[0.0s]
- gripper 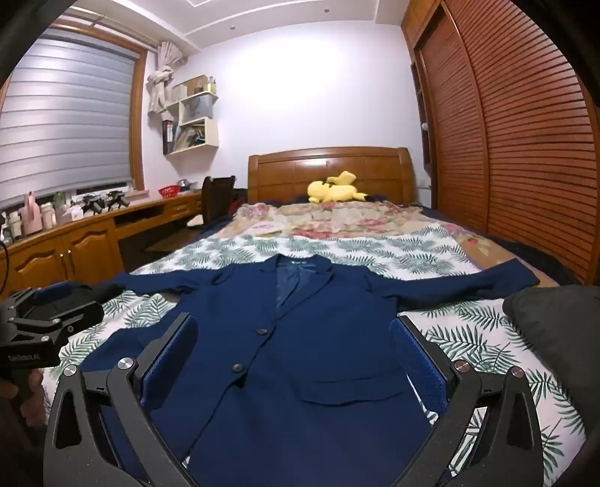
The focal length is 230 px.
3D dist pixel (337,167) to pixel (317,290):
156.6 cm.
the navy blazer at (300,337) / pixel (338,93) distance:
212.0 cm.
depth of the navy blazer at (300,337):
36.8 cm.
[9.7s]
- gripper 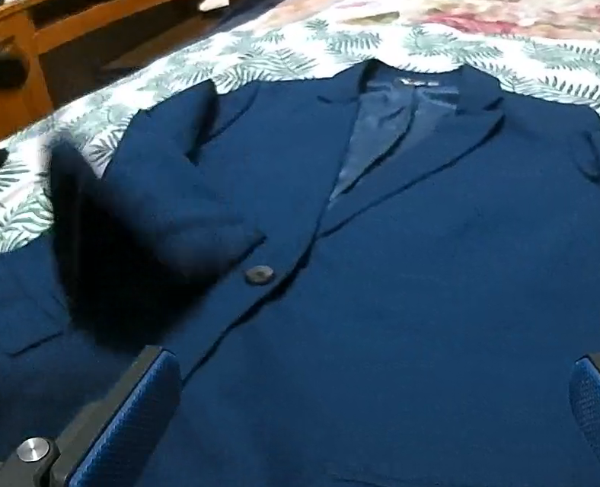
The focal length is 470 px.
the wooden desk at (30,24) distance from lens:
107.1 cm.
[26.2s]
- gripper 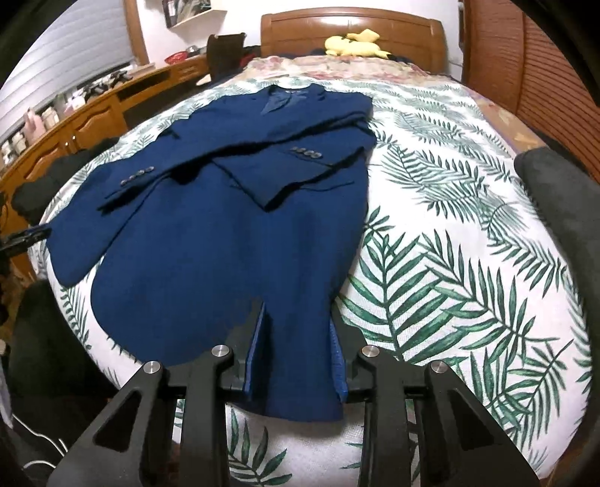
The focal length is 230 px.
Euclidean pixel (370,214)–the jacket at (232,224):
11.6 cm.
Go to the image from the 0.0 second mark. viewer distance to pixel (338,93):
173.8 cm.
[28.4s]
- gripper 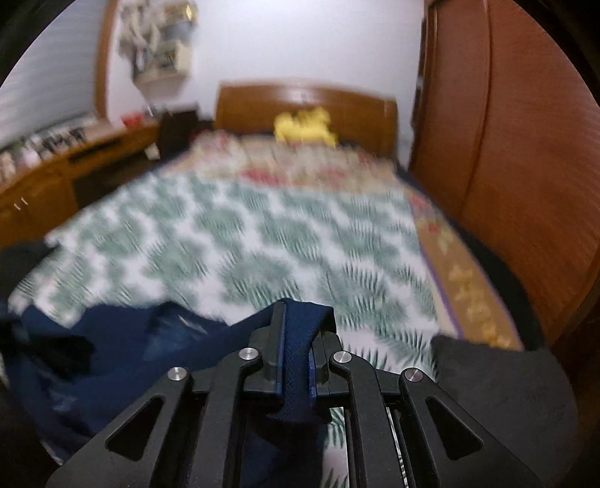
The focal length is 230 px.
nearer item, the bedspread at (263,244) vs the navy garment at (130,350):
The navy garment.
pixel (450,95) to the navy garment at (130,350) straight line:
155.8 cm.
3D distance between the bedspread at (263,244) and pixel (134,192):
69.1 cm.
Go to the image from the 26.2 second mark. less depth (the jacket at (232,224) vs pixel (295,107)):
The jacket at (232,224).
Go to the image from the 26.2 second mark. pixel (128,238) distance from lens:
18.3 cm.
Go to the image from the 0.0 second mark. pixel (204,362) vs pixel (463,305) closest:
Pixel (204,362).
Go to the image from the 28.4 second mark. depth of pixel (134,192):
78.3 cm.
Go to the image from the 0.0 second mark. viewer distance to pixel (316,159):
189.5 cm.
